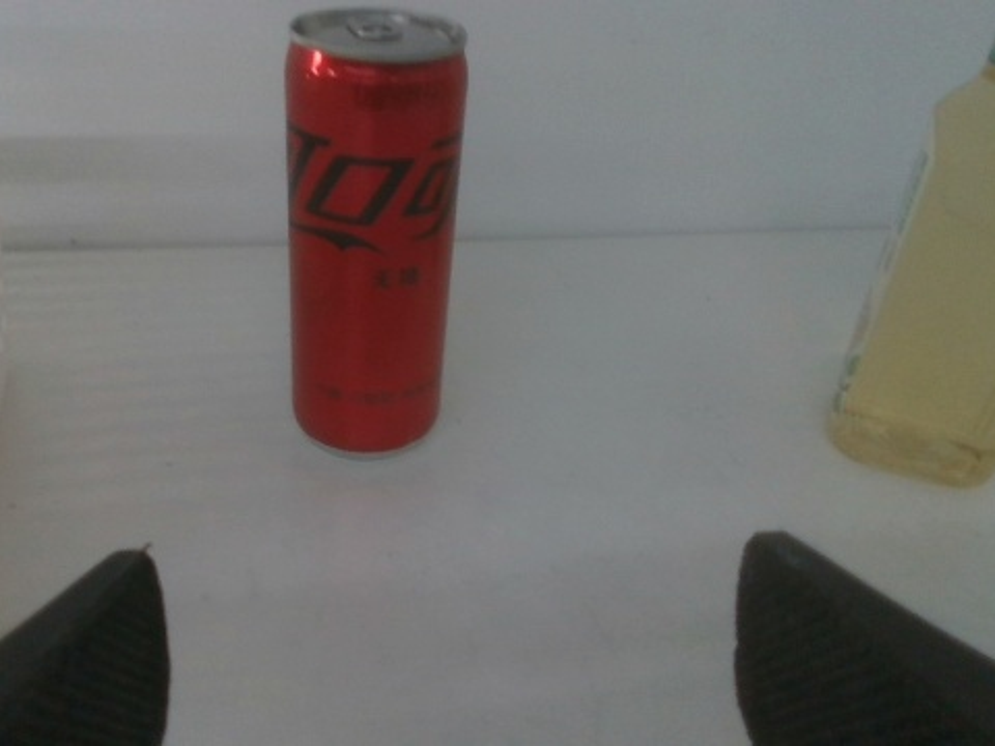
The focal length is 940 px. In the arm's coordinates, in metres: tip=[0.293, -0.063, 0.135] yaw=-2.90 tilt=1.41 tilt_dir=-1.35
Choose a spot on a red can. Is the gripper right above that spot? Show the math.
Red can: at (376, 231)
Going straight down, the gripper lands: below the image
Error right in the image ~ -0.013 m
Error up in the image ~ 0.181 m
Image right, in the arm's axes = (cos(yaw), sin(yaw)) = (cos(-2.90), sin(-2.90)) = (-0.971, -0.239)
Image up, in the arm's axes = (-sin(yaw), cos(yaw)) = (0.239, -0.971)
Move = error right * image right + error up * image up = -0.013 * (-0.971, -0.239) + 0.181 * (0.239, -0.971) = (0.056, -0.173) m
Goal = tip + move = (0.293, -0.063) + (0.056, -0.173) = (0.349, -0.236) m
Distance to move = sqrt(0.056**2 + (-0.173)**2) = 0.182 m
Lined up (within 0.02 m)? 0.182 >= 0.02, so no
